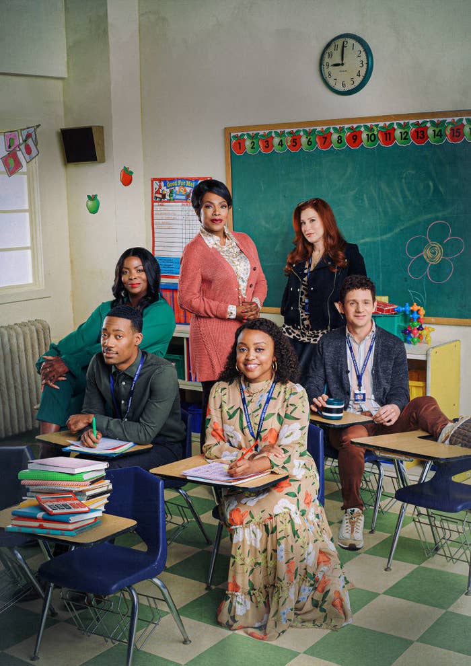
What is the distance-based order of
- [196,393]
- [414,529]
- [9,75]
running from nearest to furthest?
1. [9,75]
2. [414,529]
3. [196,393]

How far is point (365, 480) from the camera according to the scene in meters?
4.67

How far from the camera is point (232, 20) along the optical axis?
5.55 m

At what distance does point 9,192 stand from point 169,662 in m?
2.91

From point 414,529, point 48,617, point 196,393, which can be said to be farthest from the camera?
point 196,393

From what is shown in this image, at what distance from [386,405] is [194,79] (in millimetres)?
3063

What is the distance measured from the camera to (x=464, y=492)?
11.4 ft

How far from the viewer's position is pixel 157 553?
2.80 m

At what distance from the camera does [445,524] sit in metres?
4.08

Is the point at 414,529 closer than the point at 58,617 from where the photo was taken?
No

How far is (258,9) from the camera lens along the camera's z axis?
17.8ft

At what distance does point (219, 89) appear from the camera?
5.75 metres

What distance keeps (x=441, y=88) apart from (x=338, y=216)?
3.37ft

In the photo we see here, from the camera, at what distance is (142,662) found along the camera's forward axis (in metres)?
2.86

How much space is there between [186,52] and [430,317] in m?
2.66

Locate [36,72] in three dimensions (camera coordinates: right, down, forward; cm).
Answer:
(-90, -118, 361)

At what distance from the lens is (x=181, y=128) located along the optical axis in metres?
5.98

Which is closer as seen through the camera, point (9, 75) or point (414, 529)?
point (9, 75)

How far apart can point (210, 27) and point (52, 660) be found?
4413mm

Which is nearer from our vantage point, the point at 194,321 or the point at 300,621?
the point at 300,621

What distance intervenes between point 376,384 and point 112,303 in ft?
4.75

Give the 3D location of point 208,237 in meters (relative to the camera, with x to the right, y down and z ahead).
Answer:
(-0.15, -0.53, 4.46)

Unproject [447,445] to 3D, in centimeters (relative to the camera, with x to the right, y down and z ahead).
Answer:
(93, 49, 348)
